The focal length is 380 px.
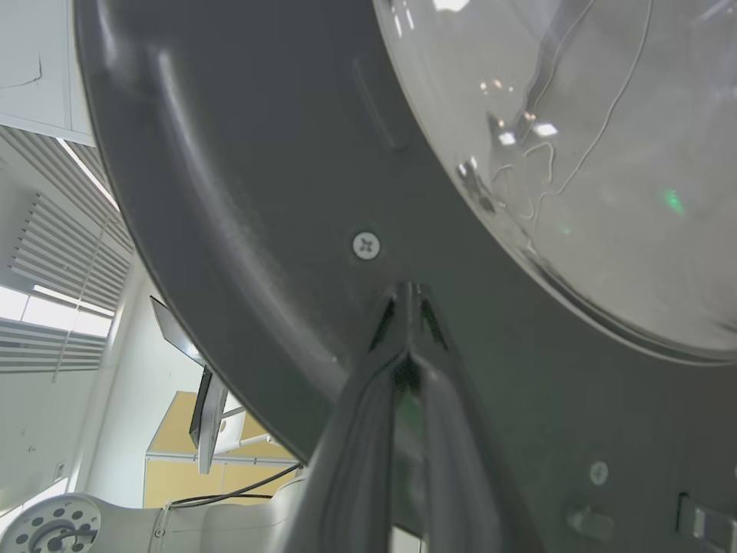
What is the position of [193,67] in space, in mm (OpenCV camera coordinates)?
(-42, -50, 93)

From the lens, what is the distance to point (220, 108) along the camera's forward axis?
0.309 ft

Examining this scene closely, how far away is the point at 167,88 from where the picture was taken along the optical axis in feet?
0.30

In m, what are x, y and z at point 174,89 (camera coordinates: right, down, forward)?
(-0.046, -0.044, 0.092)

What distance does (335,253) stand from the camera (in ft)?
0.33

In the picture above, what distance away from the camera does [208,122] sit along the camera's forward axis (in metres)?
0.09

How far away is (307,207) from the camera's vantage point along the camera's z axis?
99mm

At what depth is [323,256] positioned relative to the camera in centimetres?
10.0

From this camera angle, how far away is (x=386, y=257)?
0.331 feet

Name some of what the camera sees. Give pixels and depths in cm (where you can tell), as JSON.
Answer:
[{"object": "screw", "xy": [365, 245], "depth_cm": 10.1}, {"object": "glass bowl", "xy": [642, 154]}]

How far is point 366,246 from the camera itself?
101 millimetres
